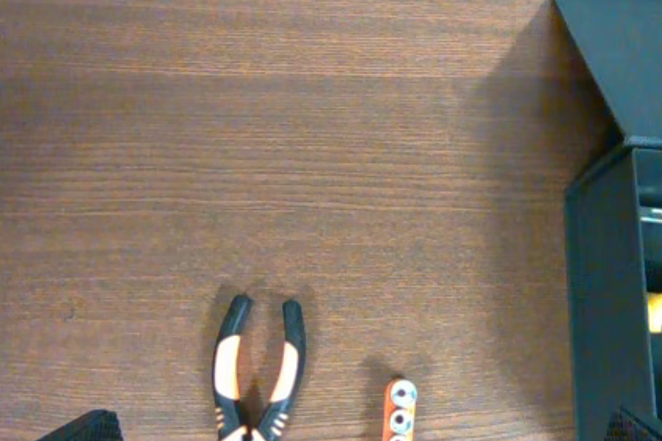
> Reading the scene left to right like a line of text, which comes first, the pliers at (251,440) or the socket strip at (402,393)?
The pliers.
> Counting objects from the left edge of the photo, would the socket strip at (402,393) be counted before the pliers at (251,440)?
No.
